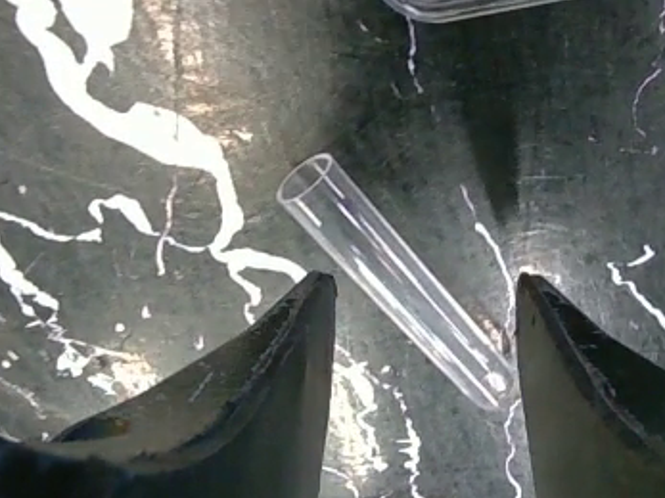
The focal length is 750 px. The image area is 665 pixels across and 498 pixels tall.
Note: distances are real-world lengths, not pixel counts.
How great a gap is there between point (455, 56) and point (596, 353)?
0.062 metres

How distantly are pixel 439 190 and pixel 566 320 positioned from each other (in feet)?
0.153

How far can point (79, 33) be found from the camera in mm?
137

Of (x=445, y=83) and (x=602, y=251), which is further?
(x=602, y=251)

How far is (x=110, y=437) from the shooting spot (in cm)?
7.7

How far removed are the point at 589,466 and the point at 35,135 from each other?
120 mm

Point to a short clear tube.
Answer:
(393,278)

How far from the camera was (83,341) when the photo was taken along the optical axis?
18.5 cm

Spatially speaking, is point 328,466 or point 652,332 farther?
point 328,466

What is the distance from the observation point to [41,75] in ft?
0.470

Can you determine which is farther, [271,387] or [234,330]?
[234,330]

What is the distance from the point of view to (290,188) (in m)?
0.154

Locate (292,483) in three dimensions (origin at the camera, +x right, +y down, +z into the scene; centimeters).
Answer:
(-0.5, 3.2, 10.6)

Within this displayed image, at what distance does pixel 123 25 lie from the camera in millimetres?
136

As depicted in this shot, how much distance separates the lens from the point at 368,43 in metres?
0.133

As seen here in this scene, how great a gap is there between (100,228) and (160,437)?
0.314 ft

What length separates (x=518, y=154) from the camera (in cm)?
14.4

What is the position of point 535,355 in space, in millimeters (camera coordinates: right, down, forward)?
(32, 17, 118)
